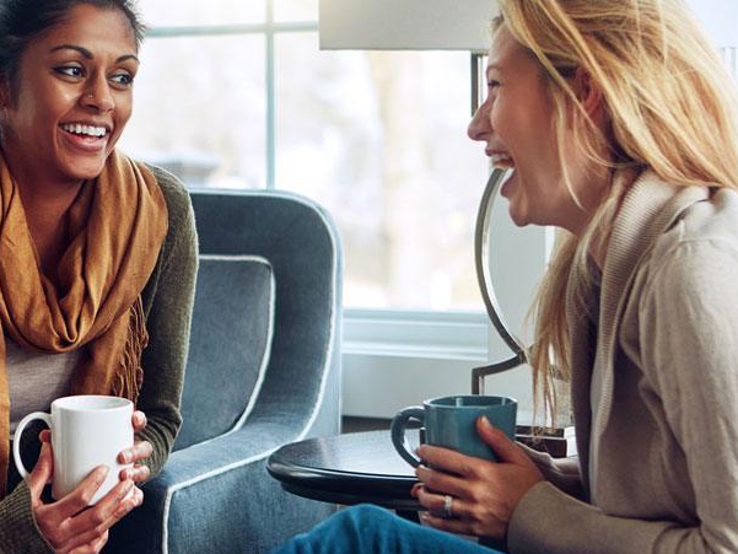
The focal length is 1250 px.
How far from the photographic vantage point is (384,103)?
260cm

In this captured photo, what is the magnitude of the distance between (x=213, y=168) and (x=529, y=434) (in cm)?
116

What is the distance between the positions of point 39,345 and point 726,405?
0.94 metres

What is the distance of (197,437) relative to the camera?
2089 millimetres

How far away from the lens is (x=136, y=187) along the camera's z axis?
1776mm

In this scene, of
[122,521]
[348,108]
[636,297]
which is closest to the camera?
[636,297]

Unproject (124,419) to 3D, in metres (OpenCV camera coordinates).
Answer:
(-0.27, 0.16, 1.38)

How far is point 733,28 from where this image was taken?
1859 millimetres

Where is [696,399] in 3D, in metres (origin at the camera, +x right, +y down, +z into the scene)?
(0.28, 0.11, 1.10)

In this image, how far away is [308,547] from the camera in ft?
3.98

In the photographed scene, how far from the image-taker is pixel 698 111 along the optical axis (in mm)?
1280

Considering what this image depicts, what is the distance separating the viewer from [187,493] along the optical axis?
5.35 ft

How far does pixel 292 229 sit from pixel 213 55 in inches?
25.7

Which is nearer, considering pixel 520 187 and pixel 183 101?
pixel 520 187

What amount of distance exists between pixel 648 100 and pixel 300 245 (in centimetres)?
100

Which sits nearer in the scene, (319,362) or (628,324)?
(628,324)

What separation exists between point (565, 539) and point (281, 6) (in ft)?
5.38

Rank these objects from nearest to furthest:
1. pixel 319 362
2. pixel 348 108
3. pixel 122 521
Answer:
pixel 122 521 → pixel 319 362 → pixel 348 108

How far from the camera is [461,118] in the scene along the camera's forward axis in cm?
254

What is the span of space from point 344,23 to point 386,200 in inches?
34.4

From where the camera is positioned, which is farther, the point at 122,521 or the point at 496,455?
the point at 122,521

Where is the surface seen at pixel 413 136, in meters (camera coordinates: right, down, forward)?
(0.09, -0.29, 2.59)

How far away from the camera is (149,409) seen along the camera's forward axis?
178 cm
